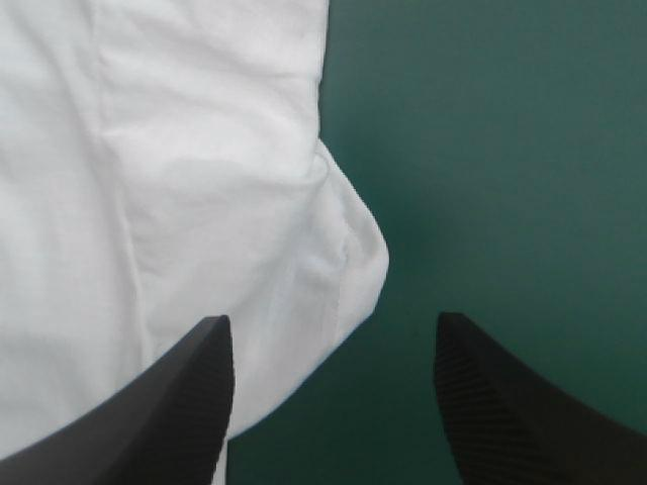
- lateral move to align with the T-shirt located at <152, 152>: Left by 2.6 inches
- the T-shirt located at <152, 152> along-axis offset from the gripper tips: 3.2 inches
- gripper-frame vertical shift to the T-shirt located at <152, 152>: Up by 1.2 inches
